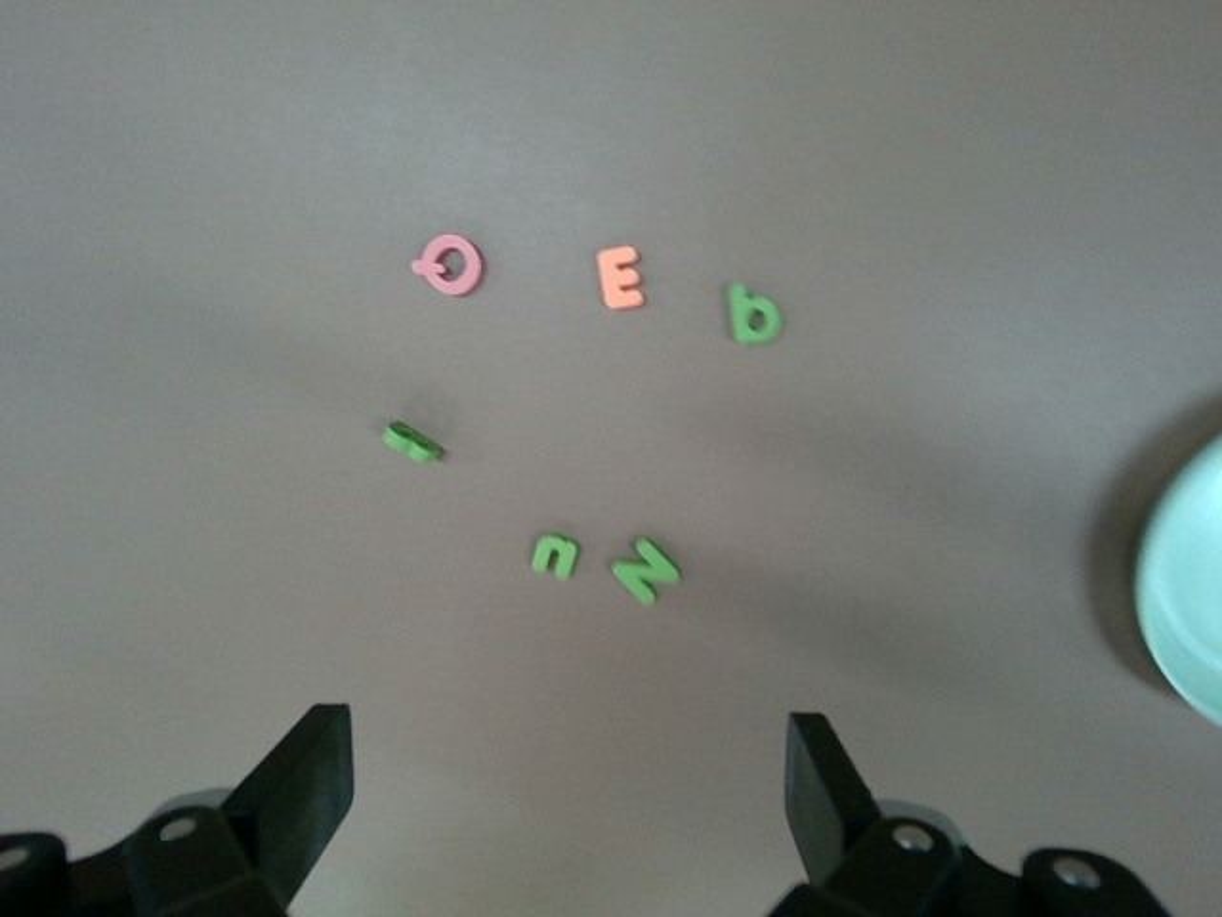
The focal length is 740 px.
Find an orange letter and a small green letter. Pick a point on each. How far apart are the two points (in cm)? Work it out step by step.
Orange letter: pixel (621, 295), depth ≈ 40.7 cm
Small green letter: pixel (757, 323), depth ≈ 41.2 cm
Offset in the image plane ≈ 7.7 cm
Depth offset = 41.2 − 40.7 = 0.5 cm
Distance = √(offset in the image plane² + depth offset²) = √(7.7² + 0.5²) = 7.7 cm
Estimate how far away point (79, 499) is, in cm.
47.3
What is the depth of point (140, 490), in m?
0.467
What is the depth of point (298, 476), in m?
0.456
